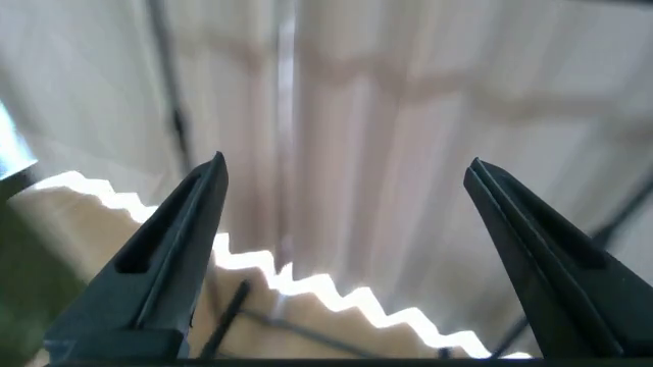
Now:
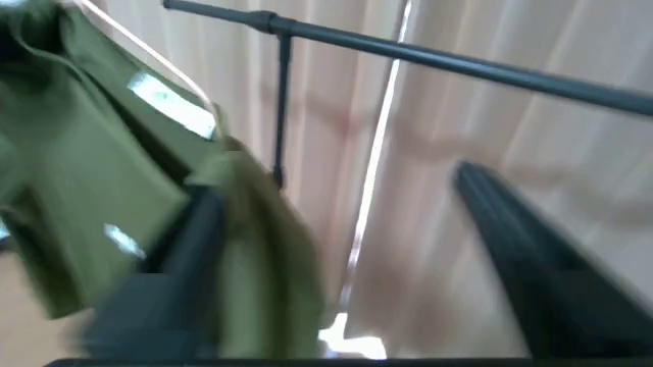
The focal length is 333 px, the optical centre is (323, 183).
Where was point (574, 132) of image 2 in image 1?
[469, 34]
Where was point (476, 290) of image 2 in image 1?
[405, 210]
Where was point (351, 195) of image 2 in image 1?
[271, 135]
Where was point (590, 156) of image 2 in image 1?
[485, 58]
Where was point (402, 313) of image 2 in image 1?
[343, 246]
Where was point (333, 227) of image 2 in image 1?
[260, 173]
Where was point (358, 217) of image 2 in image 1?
[283, 158]
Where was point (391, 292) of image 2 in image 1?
[329, 227]
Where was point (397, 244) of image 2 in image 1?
[325, 178]
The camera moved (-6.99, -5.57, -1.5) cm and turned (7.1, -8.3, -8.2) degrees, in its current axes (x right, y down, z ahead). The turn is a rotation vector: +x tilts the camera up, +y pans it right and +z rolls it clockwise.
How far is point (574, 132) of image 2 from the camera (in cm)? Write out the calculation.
In image 1: (469, 34)
Lens distortion: small
Without the rotation = (469, 34) rotated by (-7.1, 8.3, 8.2) degrees = (541, 97)
Shift in y = 97 − 132 = -35 px
Pixels from centre = 97 − 183 = -86 px
Depth = (focal length × move down − pixels from centre × move ahead) / shift = (333 × (-5.57) − (-86) × (-1.5)) / (-35) = (-1854.81 − 129) / (-35) = -1983.81 / (-35) = 56.7 cm
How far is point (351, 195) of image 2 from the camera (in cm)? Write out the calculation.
In image 1: (271, 135)
Lens distortion: small
Without the rotation = (271, 135) rotated by (-7.1, 8.3, 8.2) degrees = (324, 173)
Shift in x = 324 − 351 = -27 px
Pixels from centre = 324 − 323 = 1 px
Depth = (focal length × move right − pixels from centre × move ahead) / shift = (333 × (-6.99) − 1 × (-1.5)) / (-27) = (-2327.67 − (-1.5)) / (-27) = -2326.17 / (-27) = 86.2 cm
